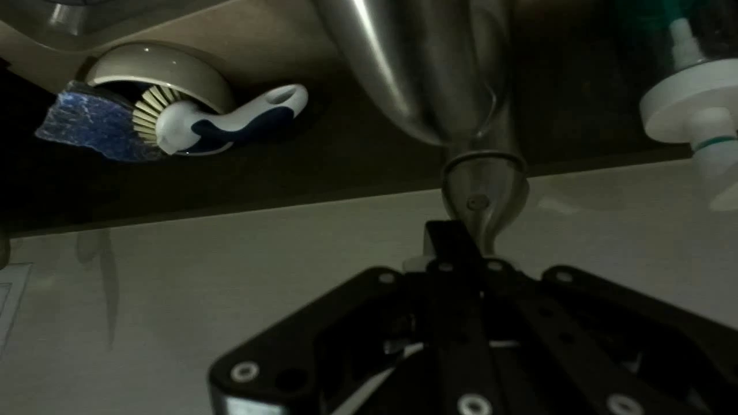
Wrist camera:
- Looking at this photo, would you say the spout seen at (404, 70) is nearer to the camera than the handle seen at (487, 193)? Return a boolean.
- True
- What's the range from the camera to the spot at pixel (459, 368)?
- About 0.077 metres from the camera.
- Checking: how far is the handle seen at (487, 193) from the spot at pixel (63, 370)?
- Around 0.493 metres, point to point.
- How far are the spot at pixel (459, 368) and the spout seen at (404, 70) from each other?
- I'd say 0.067 metres.
- Which one's nearer, the spot at pixel (125, 277) or the spot at pixel (82, 56)?
- Closer: the spot at pixel (82, 56)
